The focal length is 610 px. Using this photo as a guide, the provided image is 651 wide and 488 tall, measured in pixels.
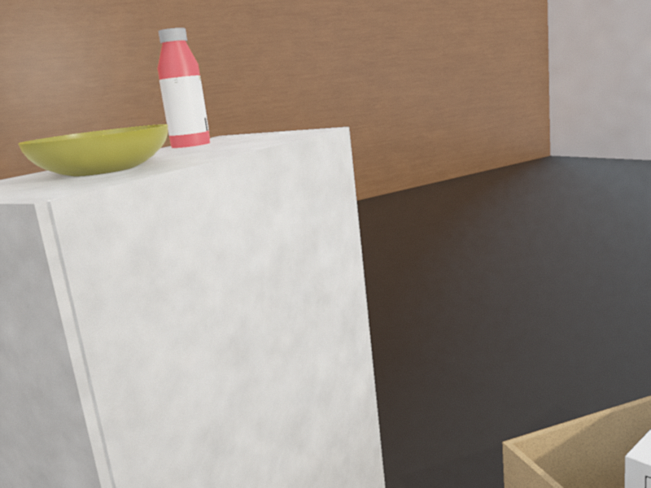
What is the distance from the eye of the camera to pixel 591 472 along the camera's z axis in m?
0.792

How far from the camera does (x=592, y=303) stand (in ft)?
4.694

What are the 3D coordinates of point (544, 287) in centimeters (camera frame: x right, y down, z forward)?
(56.3, 11.2, 156.7)

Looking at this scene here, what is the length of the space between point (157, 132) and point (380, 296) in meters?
1.183

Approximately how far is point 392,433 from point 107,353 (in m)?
0.672

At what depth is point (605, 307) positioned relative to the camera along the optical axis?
1.405 metres

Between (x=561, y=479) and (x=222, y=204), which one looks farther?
(x=561, y=479)

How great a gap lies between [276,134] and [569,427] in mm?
516

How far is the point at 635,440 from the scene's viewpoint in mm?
806

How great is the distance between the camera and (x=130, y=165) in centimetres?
51.9

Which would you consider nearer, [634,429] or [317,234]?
[317,234]

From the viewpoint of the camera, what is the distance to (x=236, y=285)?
0.551 meters

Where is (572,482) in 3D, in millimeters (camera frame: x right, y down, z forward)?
(318, 308, 786)

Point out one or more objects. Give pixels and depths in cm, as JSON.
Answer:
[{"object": "bowl", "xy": [96, 150], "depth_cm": 48.2}, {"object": "bottle", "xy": [181, 91], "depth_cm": 68.8}]

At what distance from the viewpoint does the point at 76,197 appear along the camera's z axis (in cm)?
40.5

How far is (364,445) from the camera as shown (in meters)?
0.782

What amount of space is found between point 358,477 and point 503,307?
0.813 m

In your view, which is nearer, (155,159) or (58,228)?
(58,228)
